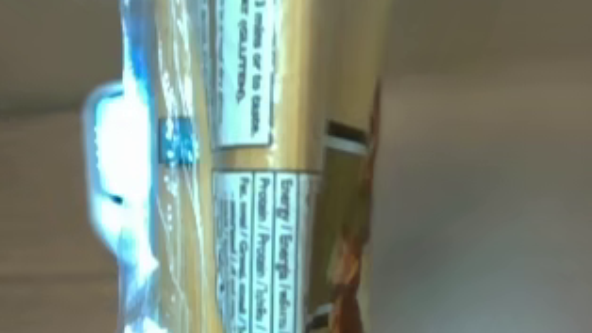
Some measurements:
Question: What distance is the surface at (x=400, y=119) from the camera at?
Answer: 50.6 cm from the camera.

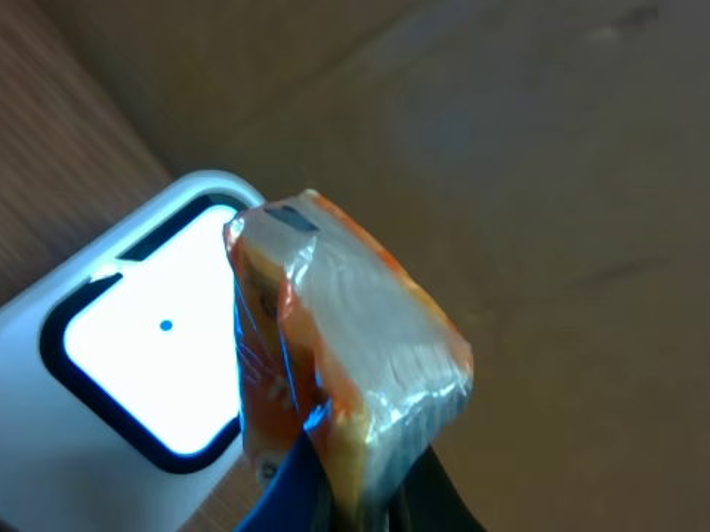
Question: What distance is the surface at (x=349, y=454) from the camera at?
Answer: 6.5 cm from the camera.

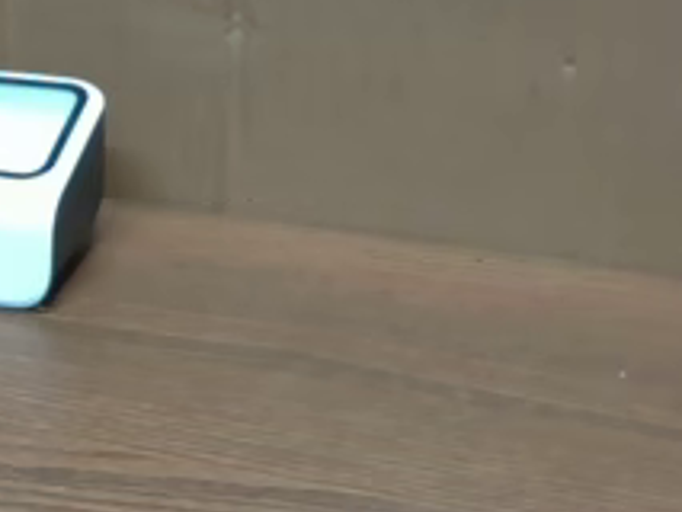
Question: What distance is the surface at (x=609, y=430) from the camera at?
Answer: 47.2 cm from the camera.

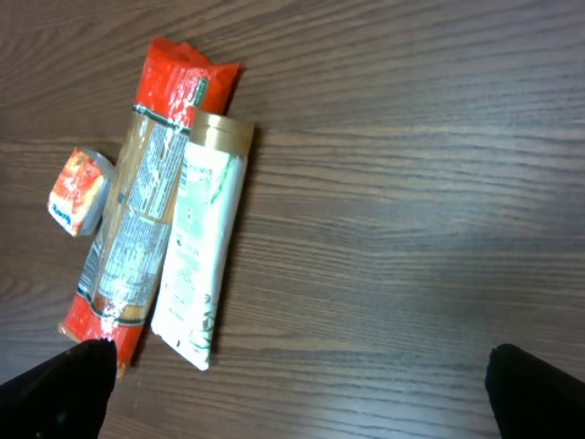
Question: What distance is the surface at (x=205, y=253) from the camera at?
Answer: 31.5 cm from the camera.

